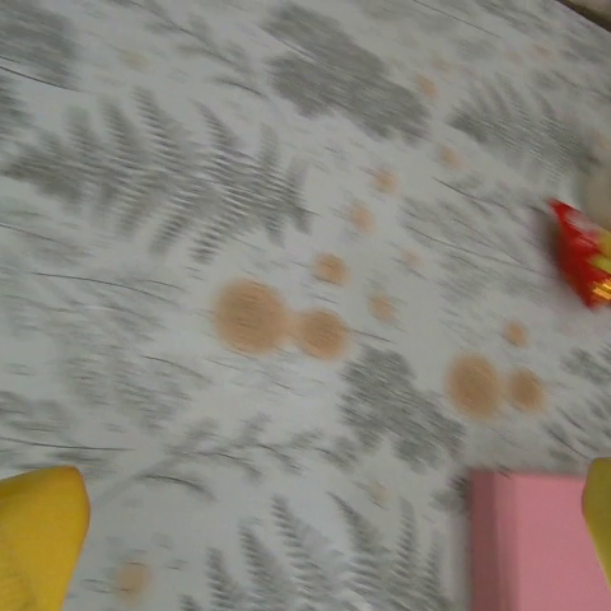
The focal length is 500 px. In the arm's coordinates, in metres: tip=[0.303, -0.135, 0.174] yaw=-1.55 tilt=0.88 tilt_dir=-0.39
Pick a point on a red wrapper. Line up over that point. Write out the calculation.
Red wrapper: at (602, 261)
Where the gripper would land: (185, 483)
Error right in the picture ≈ 0.265 m
Error up in the picture ≈ 0.140 m
Picture right, in the arm's axes = (cos(yaw), sin(yaw)) = (cos(-1.55), sin(-1.55)) = (0.021, -1.000)
Picture up, in the arm's axes = (-sin(yaw), cos(yaw)) = (1.000, 0.021)
Move = error right × picture right + error up × picture up = 0.265 × (0.021, -1.000) + 0.140 × (1.000, 0.021) = (0.146, -0.262) m
New position = tip + move = (0.303, -0.135) + (0.146, -0.262) = (0.449, -0.397) m
Length of the move = √(0.146² + (-0.262)²) = 0.300 m
Lined up before moving (within 0.02 m)? 0.300 ≥ 0.02, so no
